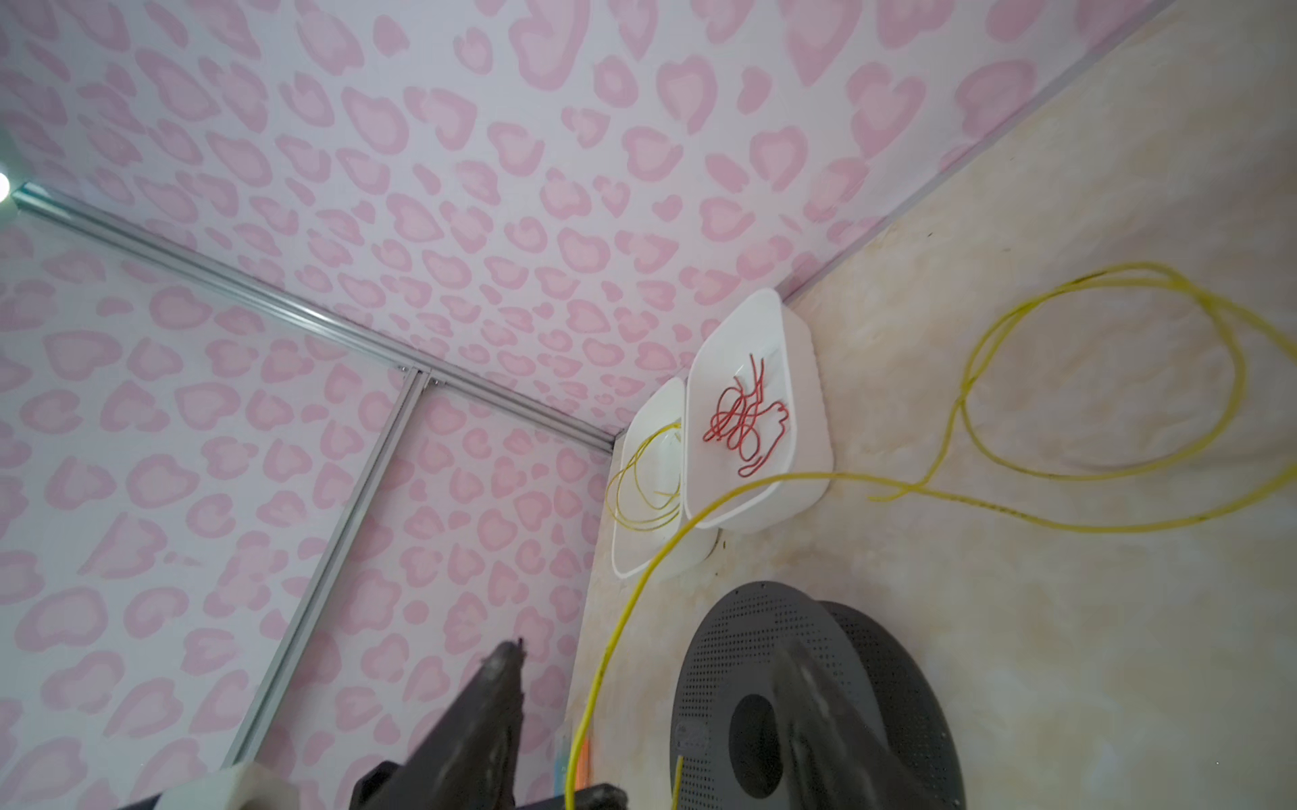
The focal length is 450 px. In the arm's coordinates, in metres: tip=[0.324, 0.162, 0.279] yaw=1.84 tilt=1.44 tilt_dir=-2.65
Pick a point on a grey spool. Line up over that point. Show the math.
Grey spool: pixel (723, 715)
Spot straight below the gripper: (1194, 797)
Gap right in the image ≈ -0.214 m
Gap up in the image ≈ 0.071 m
Image right, in the arm's axes = (cos(yaw), sin(yaw)) = (cos(1.84), sin(1.84)) = (-0.266, 0.964)
Image up, in the arm's axes = (-sin(yaw), cos(yaw)) = (-0.964, -0.266)
Move = gap right * image right + gap up * image up = -0.214 * (-0.266, 0.964) + 0.071 * (-0.964, -0.266) = (-0.012, -0.225) m
New position = tip + move = (0.324, 0.162) + (-0.012, -0.225) = (0.312, -0.063) m
Distance to move = sqrt((-0.012)^2 + (-0.225)^2) = 0.225 m
Lined up already (within 0.02 m)? 0.225 >= 0.02, so no
